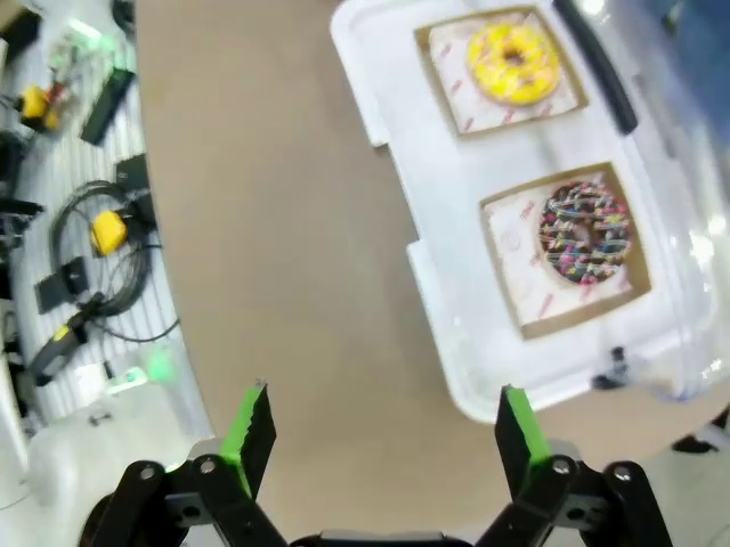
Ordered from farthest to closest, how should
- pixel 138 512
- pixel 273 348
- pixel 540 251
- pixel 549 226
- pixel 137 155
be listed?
pixel 137 155 → pixel 273 348 → pixel 540 251 → pixel 549 226 → pixel 138 512

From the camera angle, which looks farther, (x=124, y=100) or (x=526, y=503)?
(x=124, y=100)

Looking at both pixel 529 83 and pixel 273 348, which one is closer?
pixel 529 83

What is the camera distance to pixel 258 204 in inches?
16.42

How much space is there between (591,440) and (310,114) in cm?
45.2

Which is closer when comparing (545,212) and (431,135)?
(545,212)

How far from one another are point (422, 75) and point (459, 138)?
7.8 cm

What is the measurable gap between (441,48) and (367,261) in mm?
235

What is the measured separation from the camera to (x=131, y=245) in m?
0.58

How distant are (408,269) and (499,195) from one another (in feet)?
0.36

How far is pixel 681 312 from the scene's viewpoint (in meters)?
0.34

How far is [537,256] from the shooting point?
370mm

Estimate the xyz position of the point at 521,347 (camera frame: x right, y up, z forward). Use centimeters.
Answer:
(14.7, -6.0, 37.2)

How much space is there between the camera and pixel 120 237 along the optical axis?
56.8cm

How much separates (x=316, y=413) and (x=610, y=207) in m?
0.35

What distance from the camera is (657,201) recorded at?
1.148 ft

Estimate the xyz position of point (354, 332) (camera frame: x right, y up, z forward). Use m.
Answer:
(-0.012, -0.047, 0.402)

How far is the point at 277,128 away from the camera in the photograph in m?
0.41

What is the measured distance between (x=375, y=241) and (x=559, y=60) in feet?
0.88

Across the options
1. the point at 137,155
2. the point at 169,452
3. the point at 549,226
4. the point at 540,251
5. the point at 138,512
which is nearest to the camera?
the point at 138,512

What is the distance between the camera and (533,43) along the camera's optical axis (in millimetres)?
340

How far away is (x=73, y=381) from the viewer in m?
0.60

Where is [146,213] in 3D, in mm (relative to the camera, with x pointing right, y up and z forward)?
(-341, 108, 577)
